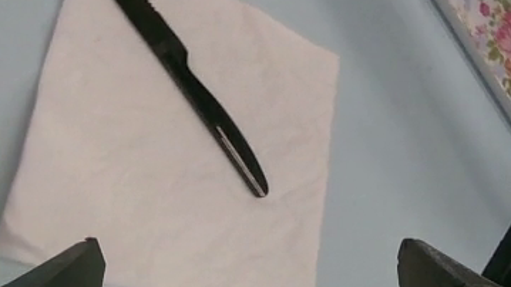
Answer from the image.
Which way should a virtual pan shift the view, right or left, so that the white paper napkin @ 121,168 drifts toward the centre?
[A] right
[B] left

B

From the point of view of a person staring straight into this camera, is the white paper napkin @ 121,168 toward their left or right?
[A] right
[B] left

A

